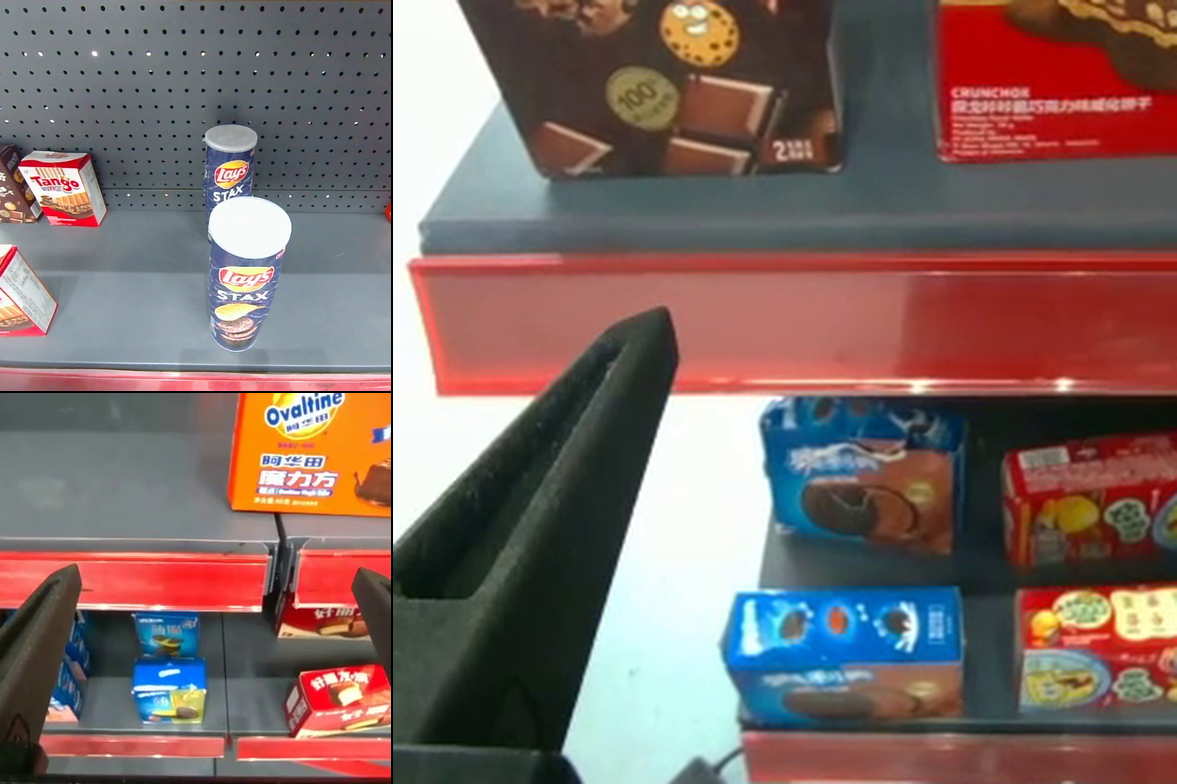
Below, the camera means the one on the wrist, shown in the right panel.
Prompt: please estimate depth for the brown cookie box @ (639,29)
Response: ~22.3 cm

Prompt: Is the spot at (890,278) at a shallower depth than the spot at (441,534)?
Response: no

Prompt: From where this photo was taken, how far away is the red-and-white wafer box @ (1126,29)?
Response: ~20.3 cm

Prompt: Compare the spot at (845,53) with the spot at (531,709): which one is closer to the camera?
Response: the spot at (531,709)

Prompt: What's the depth of the spot at (579,127) in this frame?
Response: ~24.7 cm

Prompt: From the camera, how far is the spot at (1001,494)?
Response: ~60.1 cm

Prompt: Range to the spot at (436,709)?
Response: ~7.6 cm

